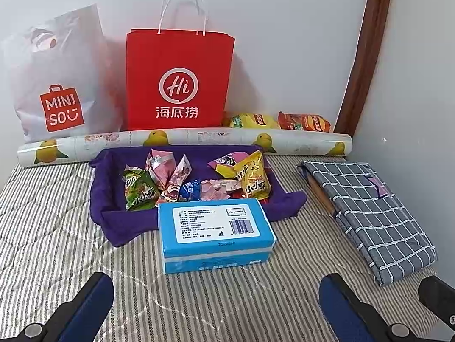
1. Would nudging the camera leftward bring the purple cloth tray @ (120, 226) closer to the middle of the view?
Yes
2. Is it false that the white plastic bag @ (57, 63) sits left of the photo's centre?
No
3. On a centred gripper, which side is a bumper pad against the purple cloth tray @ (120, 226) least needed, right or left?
Right
